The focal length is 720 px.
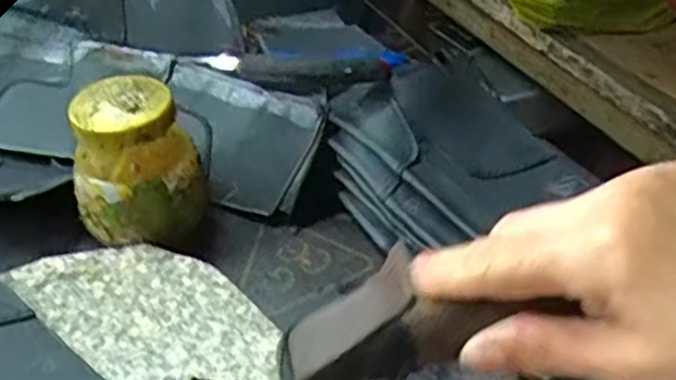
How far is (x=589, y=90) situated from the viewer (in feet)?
3.623

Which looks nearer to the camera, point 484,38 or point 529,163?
point 529,163

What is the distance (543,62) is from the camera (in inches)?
46.40

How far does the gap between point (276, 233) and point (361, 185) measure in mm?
63

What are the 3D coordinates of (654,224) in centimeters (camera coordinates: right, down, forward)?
(10.3, 1.1, 23.5)

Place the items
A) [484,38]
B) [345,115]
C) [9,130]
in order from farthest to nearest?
1. [484,38]
2. [9,130]
3. [345,115]

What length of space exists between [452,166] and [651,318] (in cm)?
19.5

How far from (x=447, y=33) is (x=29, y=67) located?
42.86 inches

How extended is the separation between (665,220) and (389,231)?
0.196 meters

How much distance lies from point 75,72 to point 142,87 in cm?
12.0

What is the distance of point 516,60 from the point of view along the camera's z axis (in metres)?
1.240

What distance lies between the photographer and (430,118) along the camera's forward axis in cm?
42.3

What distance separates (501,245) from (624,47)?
0.945 meters

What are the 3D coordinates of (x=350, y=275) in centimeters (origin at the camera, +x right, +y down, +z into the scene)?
(0.7, 4.9, 41.3)

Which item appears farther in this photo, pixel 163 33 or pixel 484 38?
pixel 484 38

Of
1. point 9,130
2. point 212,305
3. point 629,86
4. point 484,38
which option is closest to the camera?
point 212,305

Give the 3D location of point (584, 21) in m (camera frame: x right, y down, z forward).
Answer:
(0.372, -0.256, 1.094)

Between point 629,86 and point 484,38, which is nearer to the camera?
point 629,86

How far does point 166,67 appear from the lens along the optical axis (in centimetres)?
48.3

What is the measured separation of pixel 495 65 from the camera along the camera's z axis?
1.339 m

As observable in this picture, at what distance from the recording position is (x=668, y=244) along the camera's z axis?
0.231 m

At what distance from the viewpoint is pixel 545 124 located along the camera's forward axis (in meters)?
1.280

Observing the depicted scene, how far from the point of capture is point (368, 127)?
1.353 feet
